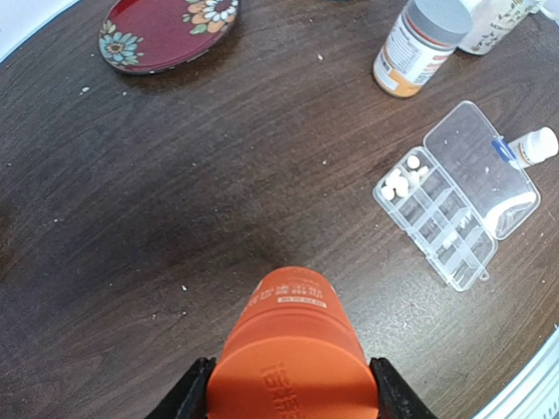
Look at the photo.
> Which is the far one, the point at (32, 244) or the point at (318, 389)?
The point at (32, 244).
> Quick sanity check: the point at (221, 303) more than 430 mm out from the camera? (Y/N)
N.
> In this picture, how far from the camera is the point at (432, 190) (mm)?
249 mm.
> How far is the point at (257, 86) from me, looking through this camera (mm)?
267 mm.
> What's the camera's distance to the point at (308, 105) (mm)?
266 mm.
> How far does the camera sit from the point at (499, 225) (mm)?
238 mm.
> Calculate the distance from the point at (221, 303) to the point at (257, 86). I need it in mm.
198 mm.
